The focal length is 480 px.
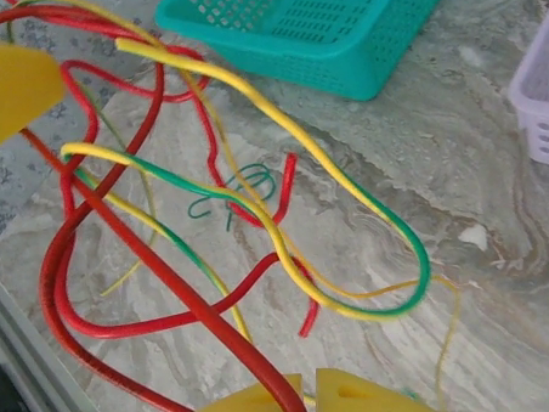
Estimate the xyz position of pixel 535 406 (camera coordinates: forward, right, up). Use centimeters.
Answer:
(27.4, 15.9, -12.2)

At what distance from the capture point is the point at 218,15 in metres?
0.537

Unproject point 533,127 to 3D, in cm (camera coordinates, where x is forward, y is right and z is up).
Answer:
(30.4, 17.2, 5.3)

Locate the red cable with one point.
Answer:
(181,246)

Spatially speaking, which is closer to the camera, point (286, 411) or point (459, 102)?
point (286, 411)

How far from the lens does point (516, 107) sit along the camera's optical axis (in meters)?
0.284

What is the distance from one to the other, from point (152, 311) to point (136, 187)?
161 mm

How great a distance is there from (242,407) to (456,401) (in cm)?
26.9

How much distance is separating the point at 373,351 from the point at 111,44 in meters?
0.585

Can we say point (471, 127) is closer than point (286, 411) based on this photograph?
No

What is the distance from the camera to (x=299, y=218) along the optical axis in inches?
16.67

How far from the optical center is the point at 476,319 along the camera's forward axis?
31.4 centimetres

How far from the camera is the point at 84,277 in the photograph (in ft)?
1.700

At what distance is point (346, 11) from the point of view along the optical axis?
0.521 m

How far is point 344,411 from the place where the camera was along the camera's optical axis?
73mm

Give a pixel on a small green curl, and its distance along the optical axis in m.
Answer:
[264,170], 0.470 m

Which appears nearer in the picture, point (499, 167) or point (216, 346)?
point (499, 167)

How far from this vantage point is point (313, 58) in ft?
1.171

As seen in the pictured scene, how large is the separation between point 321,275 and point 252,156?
0.160 m
